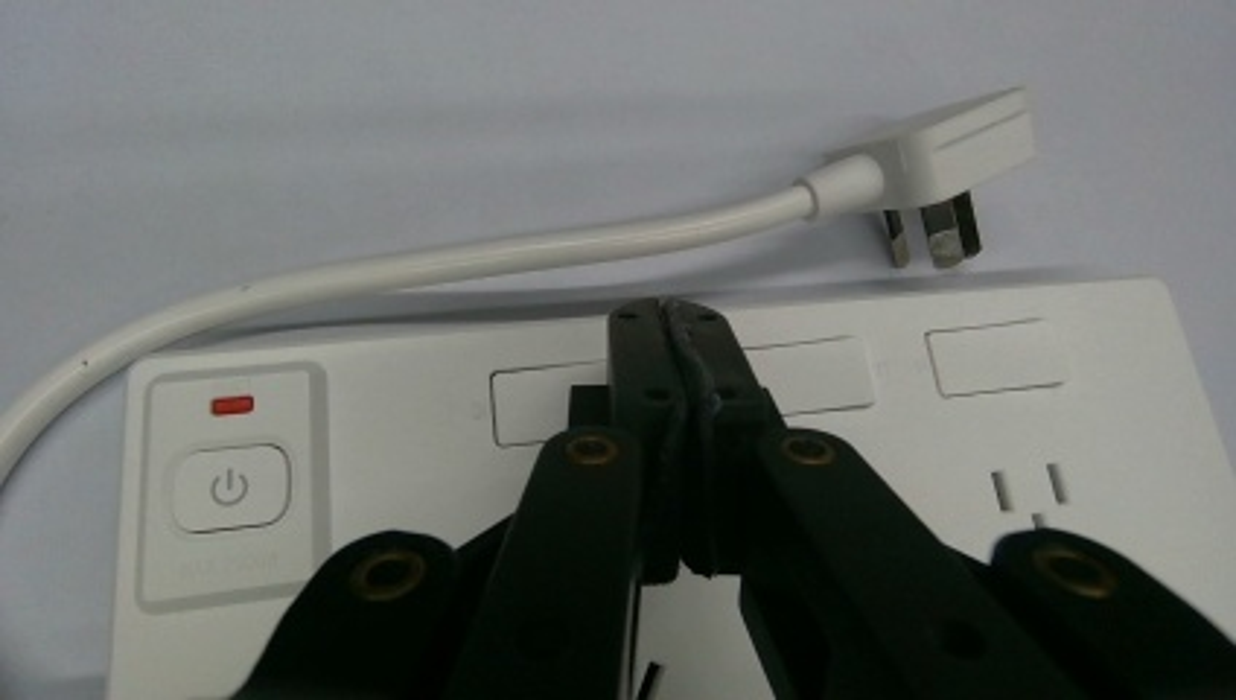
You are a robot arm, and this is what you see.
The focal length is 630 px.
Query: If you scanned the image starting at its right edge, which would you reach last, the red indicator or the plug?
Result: The red indicator
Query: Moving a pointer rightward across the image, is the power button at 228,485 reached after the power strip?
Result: No
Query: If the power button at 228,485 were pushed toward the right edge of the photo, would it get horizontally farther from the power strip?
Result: No
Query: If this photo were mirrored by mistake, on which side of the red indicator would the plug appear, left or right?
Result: Left
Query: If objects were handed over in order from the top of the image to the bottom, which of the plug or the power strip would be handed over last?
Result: The power strip
